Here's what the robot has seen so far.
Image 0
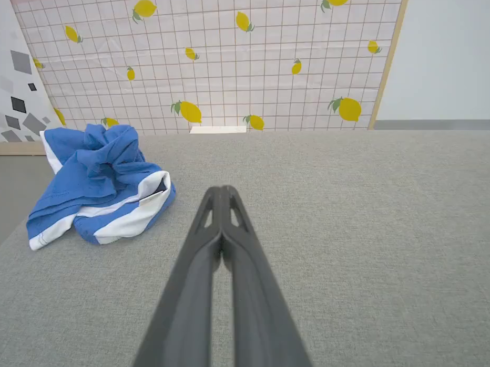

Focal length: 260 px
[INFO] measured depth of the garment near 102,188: 295 millimetres
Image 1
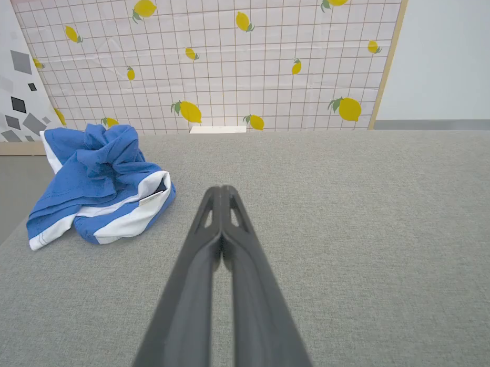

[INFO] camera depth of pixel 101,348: 201 millimetres
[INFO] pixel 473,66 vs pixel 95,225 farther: Pixel 473,66
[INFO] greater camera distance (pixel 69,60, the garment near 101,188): Pixel 69,60
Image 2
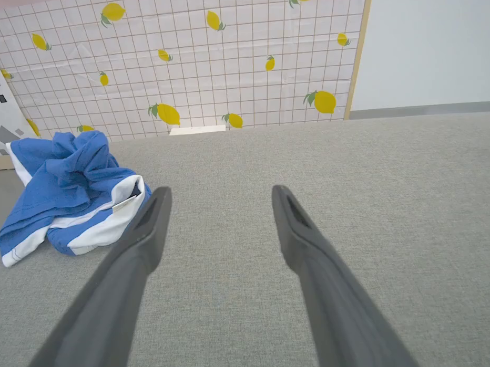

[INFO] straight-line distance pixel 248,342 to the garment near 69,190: 252 millimetres
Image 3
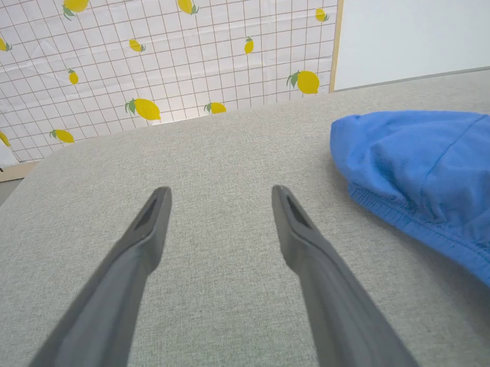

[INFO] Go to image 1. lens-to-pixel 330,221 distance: 302 millimetres
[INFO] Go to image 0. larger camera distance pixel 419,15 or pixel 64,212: Pixel 419,15
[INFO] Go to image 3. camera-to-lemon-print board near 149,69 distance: 798 millimetres
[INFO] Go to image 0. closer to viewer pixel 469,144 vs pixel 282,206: Pixel 282,206
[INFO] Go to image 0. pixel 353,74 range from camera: 889 millimetres
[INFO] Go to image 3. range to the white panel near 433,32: 1111 millimetres
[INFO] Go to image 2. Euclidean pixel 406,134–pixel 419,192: 162 millimetres
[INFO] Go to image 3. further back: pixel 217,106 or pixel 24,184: Pixel 217,106
